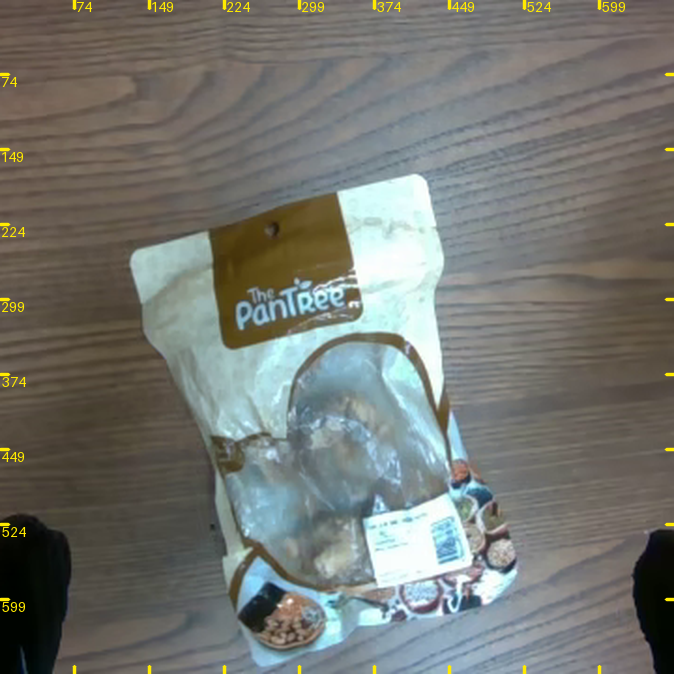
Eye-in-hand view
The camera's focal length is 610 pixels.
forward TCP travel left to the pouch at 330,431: 7 inches
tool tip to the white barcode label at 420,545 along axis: 6 inches
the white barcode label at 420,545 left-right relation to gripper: Right
